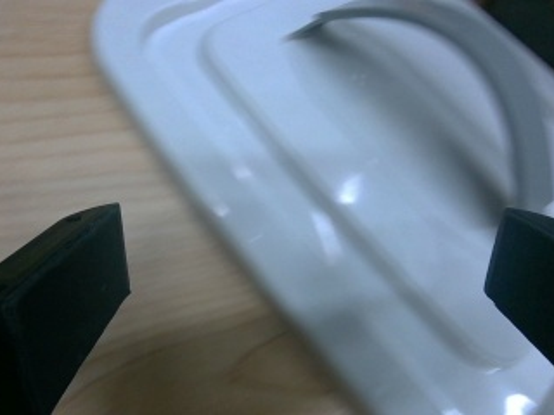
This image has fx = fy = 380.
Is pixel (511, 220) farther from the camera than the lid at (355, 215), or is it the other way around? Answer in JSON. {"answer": "lid at (355, 215)"}
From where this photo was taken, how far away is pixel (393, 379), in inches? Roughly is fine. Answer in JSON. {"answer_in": 5}
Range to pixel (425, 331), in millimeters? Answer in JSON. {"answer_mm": 129}
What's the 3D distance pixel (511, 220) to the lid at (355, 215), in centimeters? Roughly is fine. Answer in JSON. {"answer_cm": 7}
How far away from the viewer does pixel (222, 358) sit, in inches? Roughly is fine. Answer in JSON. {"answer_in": 5}
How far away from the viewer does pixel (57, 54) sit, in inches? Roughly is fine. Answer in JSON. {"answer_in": 6}
